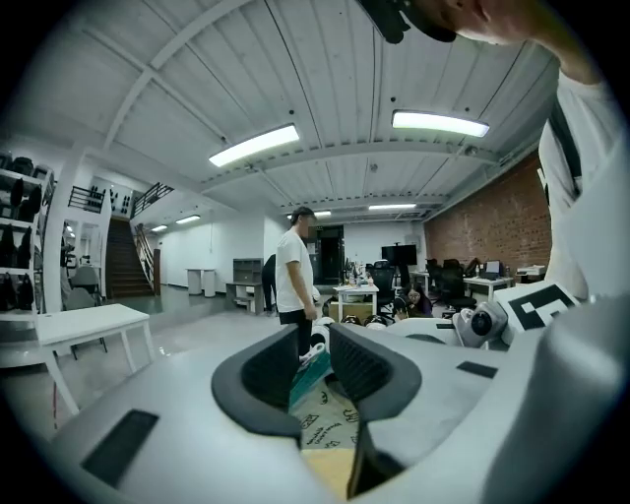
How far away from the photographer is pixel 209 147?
1751 mm

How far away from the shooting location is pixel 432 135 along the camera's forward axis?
151.7cm

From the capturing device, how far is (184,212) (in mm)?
3833

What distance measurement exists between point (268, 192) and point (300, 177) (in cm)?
101.2

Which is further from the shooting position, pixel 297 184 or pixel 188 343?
pixel 297 184

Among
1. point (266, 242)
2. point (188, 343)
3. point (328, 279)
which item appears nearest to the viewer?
point (188, 343)

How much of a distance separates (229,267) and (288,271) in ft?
11.512

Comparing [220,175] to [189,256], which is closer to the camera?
[220,175]

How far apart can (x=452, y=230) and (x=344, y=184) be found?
11.132 feet

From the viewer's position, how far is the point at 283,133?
129.9 cm

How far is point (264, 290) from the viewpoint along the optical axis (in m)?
3.211

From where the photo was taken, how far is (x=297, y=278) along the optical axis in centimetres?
105.2

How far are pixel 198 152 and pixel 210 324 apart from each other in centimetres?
312.3

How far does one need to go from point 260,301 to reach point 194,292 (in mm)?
2394

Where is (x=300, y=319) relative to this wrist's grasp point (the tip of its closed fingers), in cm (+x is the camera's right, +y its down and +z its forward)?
(-11.8, 48.9, 103.1)

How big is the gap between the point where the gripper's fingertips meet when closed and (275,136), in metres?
1.826

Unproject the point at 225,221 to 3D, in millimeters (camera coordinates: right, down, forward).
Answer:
(-2581, -893, 3935)

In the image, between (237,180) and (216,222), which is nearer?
(237,180)

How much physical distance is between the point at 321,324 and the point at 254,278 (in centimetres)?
235.7

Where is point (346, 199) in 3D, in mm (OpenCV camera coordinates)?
(930, -1518, 4054)

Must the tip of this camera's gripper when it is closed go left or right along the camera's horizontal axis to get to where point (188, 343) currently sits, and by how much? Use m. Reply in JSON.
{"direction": "left", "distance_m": 1.885}

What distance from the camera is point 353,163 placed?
2.484 m

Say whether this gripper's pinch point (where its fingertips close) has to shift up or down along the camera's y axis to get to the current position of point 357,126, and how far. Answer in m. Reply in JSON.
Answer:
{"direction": "up", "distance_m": 1.771}

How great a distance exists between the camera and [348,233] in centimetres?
547.0

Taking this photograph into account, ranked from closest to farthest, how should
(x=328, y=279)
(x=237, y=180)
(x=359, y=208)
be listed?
1. (x=237, y=180)
2. (x=359, y=208)
3. (x=328, y=279)

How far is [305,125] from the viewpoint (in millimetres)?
1631

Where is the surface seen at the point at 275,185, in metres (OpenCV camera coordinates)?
(-0.884, -1.514, 3.136)
